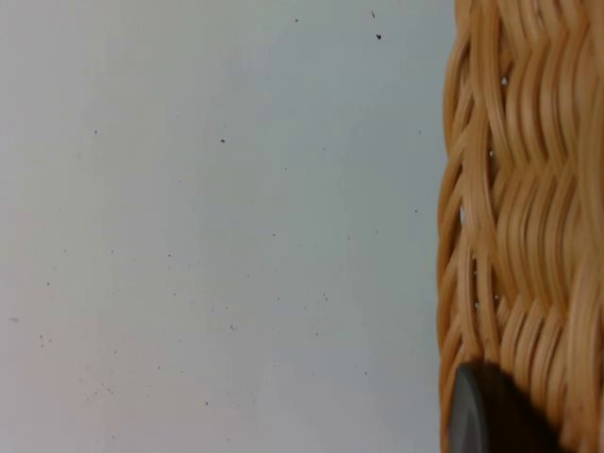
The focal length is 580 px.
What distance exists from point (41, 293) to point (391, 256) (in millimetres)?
154

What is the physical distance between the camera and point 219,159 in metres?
0.25

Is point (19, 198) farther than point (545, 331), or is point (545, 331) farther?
point (19, 198)

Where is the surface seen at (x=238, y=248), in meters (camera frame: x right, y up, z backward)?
(-0.030, -0.005, -0.254)

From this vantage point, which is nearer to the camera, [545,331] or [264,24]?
[545,331]

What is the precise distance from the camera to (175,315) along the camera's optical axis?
0.25 metres

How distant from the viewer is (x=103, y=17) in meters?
0.23

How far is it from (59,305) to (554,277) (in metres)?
0.19

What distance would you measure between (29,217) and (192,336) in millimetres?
80

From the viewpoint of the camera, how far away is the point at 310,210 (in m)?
0.27

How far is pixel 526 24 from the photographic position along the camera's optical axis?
10.2cm

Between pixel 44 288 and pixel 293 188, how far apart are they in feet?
0.36

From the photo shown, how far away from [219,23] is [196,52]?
0.02 meters

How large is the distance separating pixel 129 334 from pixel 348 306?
0.326ft

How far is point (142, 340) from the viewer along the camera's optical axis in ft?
0.79

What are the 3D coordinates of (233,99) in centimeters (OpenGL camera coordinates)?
(-3.1, 5.9, -25.0)

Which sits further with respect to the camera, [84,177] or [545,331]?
[84,177]

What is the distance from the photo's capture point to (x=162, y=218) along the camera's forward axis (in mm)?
241

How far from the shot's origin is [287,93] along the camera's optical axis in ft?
0.85

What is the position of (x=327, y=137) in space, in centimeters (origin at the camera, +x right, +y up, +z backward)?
(1.0, 4.6, -26.6)

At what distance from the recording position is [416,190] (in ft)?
0.92
